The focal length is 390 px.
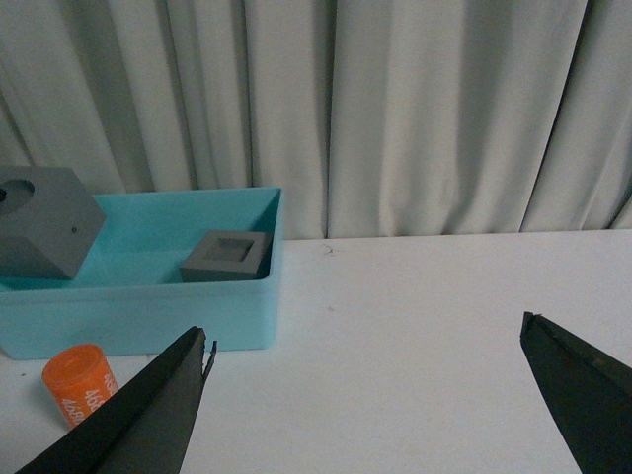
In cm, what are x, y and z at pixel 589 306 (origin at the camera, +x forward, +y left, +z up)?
(49.5, -34.6, -8.3)

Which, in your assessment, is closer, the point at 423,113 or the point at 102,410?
the point at 102,410

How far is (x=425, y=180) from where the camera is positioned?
1.958 feet

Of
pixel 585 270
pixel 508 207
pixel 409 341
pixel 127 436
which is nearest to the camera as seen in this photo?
pixel 127 436

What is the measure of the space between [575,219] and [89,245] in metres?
0.708

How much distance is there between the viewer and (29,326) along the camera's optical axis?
1.356 ft

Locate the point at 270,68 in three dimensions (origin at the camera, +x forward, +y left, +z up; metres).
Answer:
(0.496, 0.059, 0.219)

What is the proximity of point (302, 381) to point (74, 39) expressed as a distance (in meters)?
0.500

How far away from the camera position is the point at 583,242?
62.1 centimetres

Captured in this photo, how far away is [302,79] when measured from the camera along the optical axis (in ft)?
1.686

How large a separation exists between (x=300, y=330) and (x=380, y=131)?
0.935 feet

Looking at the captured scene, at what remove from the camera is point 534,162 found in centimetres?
56.1

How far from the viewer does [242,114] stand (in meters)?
0.537

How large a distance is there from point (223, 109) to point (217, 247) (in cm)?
18.7

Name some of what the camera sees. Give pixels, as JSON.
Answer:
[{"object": "box", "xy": [139, 297]}]

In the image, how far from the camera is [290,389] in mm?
399

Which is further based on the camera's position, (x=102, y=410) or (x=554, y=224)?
(x=554, y=224)

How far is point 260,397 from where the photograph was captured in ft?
1.288
